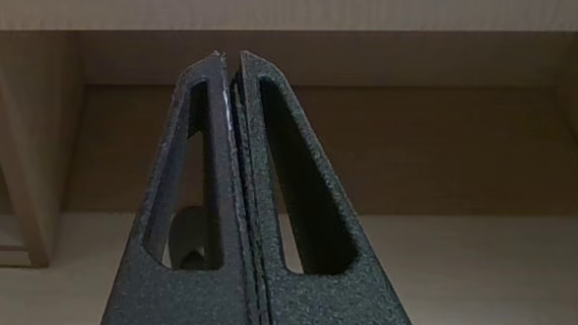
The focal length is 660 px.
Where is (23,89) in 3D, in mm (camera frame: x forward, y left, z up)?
(1017, 427, 117)

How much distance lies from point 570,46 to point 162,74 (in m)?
0.925

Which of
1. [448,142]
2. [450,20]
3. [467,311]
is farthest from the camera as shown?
[448,142]

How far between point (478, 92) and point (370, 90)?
256 mm

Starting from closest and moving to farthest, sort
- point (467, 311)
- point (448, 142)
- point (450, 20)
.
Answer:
point (450, 20), point (467, 311), point (448, 142)

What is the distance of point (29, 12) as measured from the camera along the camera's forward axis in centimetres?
81.4

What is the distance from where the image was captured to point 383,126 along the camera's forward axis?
5.228 ft

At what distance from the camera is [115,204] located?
137.6 cm

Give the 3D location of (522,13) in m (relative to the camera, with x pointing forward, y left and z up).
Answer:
(0.884, -0.291, 0.191)

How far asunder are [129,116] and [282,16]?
779 mm

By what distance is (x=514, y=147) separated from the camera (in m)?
1.580

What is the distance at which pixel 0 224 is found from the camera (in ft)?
4.032

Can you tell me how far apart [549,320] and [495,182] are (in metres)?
0.313

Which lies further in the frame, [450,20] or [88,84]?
[88,84]

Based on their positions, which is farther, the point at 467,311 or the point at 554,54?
the point at 554,54

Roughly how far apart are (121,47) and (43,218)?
49.5 cm

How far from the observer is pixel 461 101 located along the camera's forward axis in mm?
1660

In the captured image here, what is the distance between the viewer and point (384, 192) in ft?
4.839

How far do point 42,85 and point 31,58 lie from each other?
8.4 cm

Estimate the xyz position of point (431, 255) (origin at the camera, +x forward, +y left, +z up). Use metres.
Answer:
(1.388, -0.271, -0.177)

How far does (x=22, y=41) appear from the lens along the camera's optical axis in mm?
1000

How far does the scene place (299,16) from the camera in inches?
33.51
